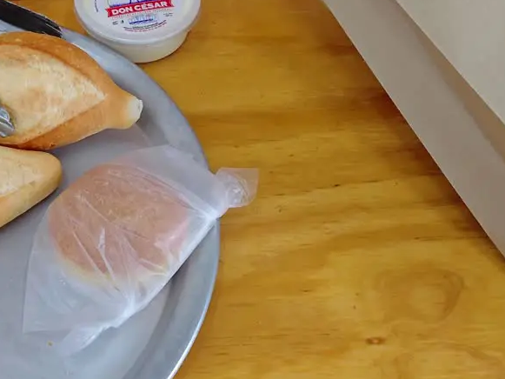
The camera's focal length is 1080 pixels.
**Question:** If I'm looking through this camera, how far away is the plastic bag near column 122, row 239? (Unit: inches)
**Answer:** Approximately 26.8 in.

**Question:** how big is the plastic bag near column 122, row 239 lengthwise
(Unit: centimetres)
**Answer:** 17.6 cm.

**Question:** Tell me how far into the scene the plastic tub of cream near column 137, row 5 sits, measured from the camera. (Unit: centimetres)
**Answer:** Roughly 83.0 cm from the viewpoint.

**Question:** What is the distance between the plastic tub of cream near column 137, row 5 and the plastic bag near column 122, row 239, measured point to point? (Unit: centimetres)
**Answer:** 21.9 cm or so.

